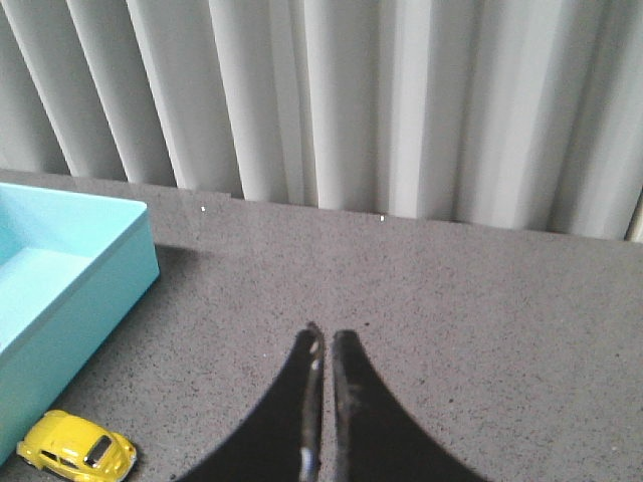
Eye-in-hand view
**Question:** In terms of distance from the camera, does point <84, 335> exceed point <343, 226>? Write 1 for yes and 0 for no.
**Answer:** 0

**Question:** What is the distance between the camera and point <19, 338>? Answer in millimetres. Tell me briefly.
**Answer:** 429 millimetres, roughly.

**Question:** From where this photo was taken, how far away is point <197, 24>? Answer in millimetres. Tell me briefly.
**Answer:** Estimated at 649 millimetres.

**Question:** If I drew a straight line from point <19, 338> to point <546, 174>, how long would it be? Answer in millimetres. Tell me briefly.
**Answer:** About 607 millimetres, straight-line.

**Question:** Compute the depth of point <516, 62> in camera coordinates. Answer in millimetres. Tell me briefly.
**Answer:** Somewhere near 565 millimetres.

**Question:** How far away from the viewer does point <546, 174> sit? Answer in millimetres. Tell me briefly.
**Answer:** About 633 millimetres.

